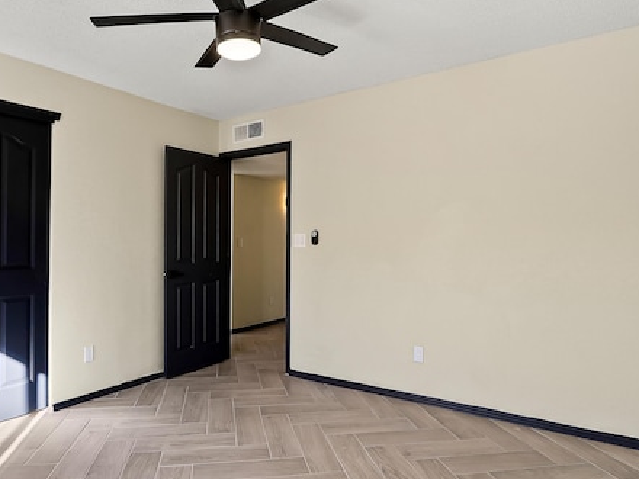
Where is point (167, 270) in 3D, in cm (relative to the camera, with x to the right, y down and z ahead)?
(-139, 29, 385)

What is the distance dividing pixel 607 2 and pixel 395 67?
126cm

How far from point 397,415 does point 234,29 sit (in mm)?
2691

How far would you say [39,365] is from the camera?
9.72 ft

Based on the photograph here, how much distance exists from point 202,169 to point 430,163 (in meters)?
2.13

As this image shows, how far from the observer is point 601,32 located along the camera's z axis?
2837 mm

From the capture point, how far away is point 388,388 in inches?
141

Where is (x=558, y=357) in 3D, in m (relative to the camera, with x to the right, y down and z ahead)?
(1.52, 0.76, 2.96)

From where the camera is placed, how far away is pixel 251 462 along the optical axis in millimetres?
2397

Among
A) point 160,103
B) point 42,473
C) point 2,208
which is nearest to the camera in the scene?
point 42,473

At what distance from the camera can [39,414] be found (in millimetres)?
2927

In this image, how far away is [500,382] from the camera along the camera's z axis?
3.15m

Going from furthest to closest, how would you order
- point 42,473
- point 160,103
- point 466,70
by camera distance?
point 160,103 > point 466,70 > point 42,473

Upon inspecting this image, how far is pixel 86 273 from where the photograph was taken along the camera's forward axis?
326 centimetres

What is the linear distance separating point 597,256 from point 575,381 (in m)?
0.80

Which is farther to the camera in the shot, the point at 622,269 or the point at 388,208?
the point at 388,208

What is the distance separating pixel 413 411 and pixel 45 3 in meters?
3.47

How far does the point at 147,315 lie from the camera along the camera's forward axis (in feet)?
12.3

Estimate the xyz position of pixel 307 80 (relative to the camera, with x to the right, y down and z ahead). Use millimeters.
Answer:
(-110, -1258, 3464)

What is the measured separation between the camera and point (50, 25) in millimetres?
2425

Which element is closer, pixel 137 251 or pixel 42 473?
pixel 42 473

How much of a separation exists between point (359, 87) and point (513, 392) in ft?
8.45

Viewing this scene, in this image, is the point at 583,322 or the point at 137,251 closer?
the point at 583,322
